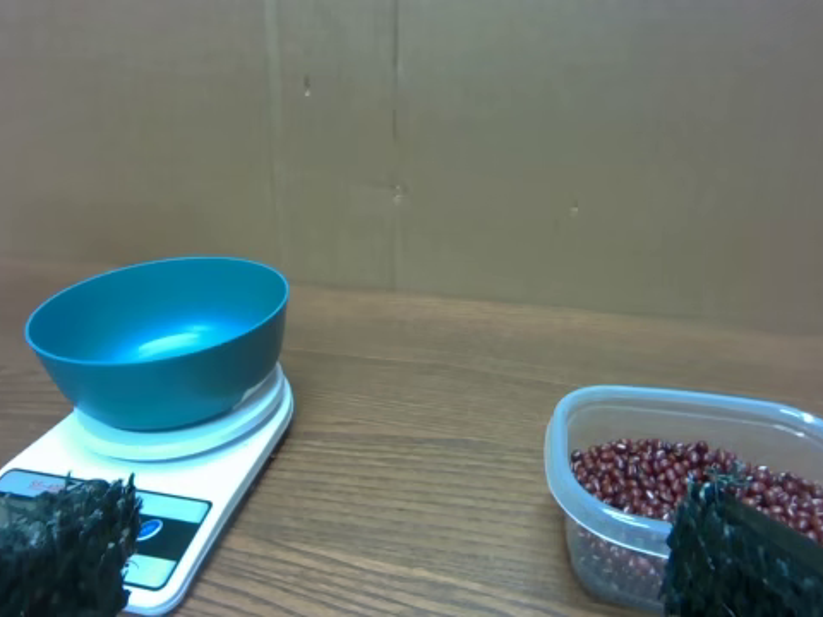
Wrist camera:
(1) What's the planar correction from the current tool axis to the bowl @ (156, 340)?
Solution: Left by 20.2 centimetres, down by 13.7 centimetres.
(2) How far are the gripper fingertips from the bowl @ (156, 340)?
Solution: About 40.0 centimetres.
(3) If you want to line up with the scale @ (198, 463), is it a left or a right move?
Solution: Left.
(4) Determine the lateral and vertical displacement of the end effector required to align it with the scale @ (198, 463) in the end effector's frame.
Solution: Left by 13.3 centimetres, down by 16.2 centimetres.
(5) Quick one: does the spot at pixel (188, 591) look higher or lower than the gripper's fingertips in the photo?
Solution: Lower.
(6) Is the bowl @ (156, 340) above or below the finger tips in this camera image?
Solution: Above.
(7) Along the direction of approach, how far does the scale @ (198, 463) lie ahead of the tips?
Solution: About 20.1 centimetres.
